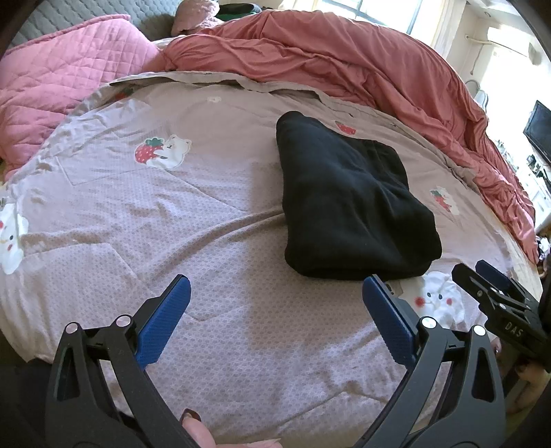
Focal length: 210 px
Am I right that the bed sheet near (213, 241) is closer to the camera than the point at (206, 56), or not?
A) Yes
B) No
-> A
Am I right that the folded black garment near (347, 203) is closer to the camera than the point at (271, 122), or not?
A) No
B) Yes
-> B
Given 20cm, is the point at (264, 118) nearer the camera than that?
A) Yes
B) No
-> B
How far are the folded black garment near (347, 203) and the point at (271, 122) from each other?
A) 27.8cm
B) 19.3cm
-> A
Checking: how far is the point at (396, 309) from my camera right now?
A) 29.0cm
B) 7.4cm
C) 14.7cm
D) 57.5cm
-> B
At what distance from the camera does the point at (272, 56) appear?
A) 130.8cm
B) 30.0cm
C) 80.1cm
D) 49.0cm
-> D
